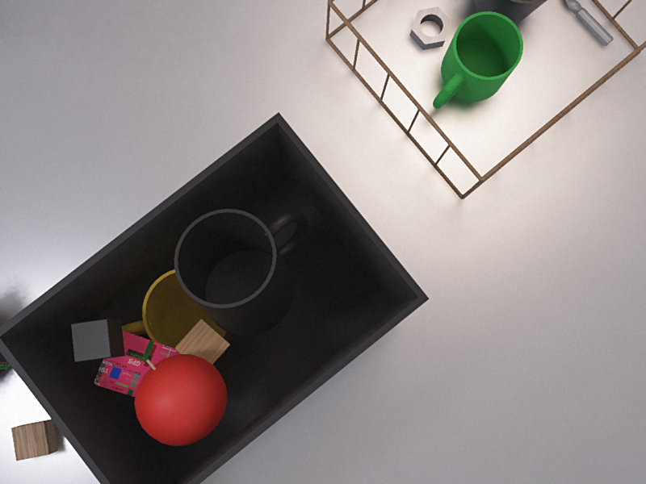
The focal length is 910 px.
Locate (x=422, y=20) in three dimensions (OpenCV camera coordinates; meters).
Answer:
(0.109, -0.242, 0.990)

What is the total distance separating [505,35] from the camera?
0.944 metres

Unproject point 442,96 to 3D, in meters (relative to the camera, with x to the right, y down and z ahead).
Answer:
(0.122, -0.148, 0.922)

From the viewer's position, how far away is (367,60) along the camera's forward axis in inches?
39.10

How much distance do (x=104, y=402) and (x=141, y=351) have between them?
0.100 m

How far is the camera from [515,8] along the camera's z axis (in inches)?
36.04

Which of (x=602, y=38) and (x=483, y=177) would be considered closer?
(x=483, y=177)

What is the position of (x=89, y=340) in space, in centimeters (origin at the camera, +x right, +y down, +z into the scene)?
(-20.2, 8.5, 78.4)

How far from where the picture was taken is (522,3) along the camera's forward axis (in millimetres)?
894

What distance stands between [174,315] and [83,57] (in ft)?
0.980

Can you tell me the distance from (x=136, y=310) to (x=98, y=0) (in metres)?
0.343

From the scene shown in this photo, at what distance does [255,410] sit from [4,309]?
0.286 meters

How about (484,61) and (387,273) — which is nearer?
(387,273)

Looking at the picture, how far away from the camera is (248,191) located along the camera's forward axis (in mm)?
938

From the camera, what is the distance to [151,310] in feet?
2.891

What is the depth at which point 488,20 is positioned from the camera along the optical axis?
93.1 centimetres

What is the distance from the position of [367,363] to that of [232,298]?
0.627 ft

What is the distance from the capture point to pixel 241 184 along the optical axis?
2.885 ft

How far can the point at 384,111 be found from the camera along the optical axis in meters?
0.987

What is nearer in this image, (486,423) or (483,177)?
(483,177)

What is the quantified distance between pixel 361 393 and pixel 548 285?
230 millimetres
